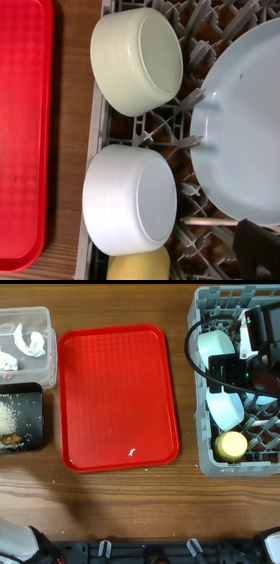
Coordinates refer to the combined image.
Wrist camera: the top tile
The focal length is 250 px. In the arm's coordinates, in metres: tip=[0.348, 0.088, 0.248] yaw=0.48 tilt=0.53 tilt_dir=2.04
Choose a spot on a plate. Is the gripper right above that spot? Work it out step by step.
Plate: at (279, 117)
Going straight down, the gripper lands at: (113, 193)
Offset right in the image ~ 0.156 m
Offset up in the image ~ 0.070 m
Image right, in the arm's axes = (cos(yaw), sin(yaw)) = (cos(0.48), sin(0.48)) = (0.887, 0.462)
Image up, in the arm's axes = (-sin(yaw), cos(yaw)) = (-0.462, 0.887)
Move = offset right * image right + offset up * image up = 0.156 * (0.887, 0.462) + 0.070 * (-0.462, 0.887) = (0.106, 0.134) m
Target = tip + move = (0.348, 0.088) + (0.106, 0.134) = (0.454, 0.222) m
Distance to move = sqrt(0.106**2 + 0.134**2) = 0.171 m
Lined up (within 0.02 m)? 0.171 >= 0.02, so no
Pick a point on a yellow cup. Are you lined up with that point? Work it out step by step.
Yellow cup: at (135, 267)
Going straight down, the gripper lands at: (113, 193)
Offset right in the image ~ 0.023 m
Offset up in the image ~ -0.080 m
Image right, in the arm's axes = (cos(yaw), sin(yaw)) = (cos(0.48), sin(0.48)) = (0.887, 0.462)
Image up, in the arm's axes = (-sin(yaw), cos(yaw)) = (-0.462, 0.887)
Move = offset right * image right + offset up * image up = 0.023 * (0.887, 0.462) + (-0.080) * (-0.462, 0.887) = (0.057, -0.060) m
Target = tip + move = (0.348, 0.088) + (0.057, -0.060) = (0.405, 0.028) m
Distance to move = sqrt(0.057**2 + (-0.060)**2) = 0.083 m
Lined up (within 0.02 m)? 0.083 >= 0.02, so no
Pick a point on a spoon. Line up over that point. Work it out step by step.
Spoon: at (218, 222)
Going straight down, the gripper lands at: (113, 193)
Offset right in the image ~ 0.130 m
Offset up in the image ~ -0.046 m
Image right, in the arm's axes = (cos(yaw), sin(yaw)) = (cos(0.48), sin(0.48)) = (0.887, 0.462)
Image up, in the arm's axes = (-sin(yaw), cos(yaw)) = (-0.462, 0.887)
Move = offset right * image right + offset up * image up = 0.130 * (0.887, 0.462) + (-0.046) * (-0.462, 0.887) = (0.137, 0.019) m
Target = tip + move = (0.348, 0.088) + (0.137, 0.019) = (0.485, 0.107) m
Distance to move = sqrt(0.137**2 + 0.019**2) = 0.138 m
Lined up before the move (within 0.02 m)? 0.138 >= 0.02, so no
